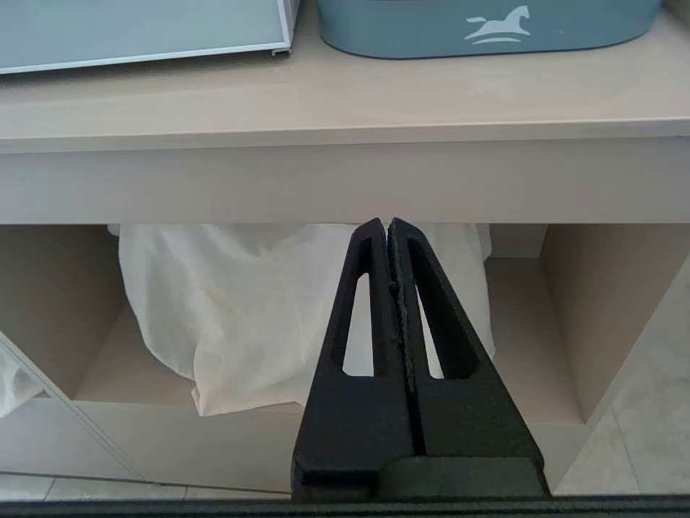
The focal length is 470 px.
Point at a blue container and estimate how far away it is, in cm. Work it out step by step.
Position in the image: (399, 29)
Opposite edges: (320, 29), (650, 29)
Size in pixels = 650 - 320 = 330 px
Real size ≈ 30.4 cm
Depth = focal length × real size / size in pixels = 470 × 30.4 / 330 = 43.3 cm
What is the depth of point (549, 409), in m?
0.704
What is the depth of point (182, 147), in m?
0.377
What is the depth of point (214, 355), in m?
0.730
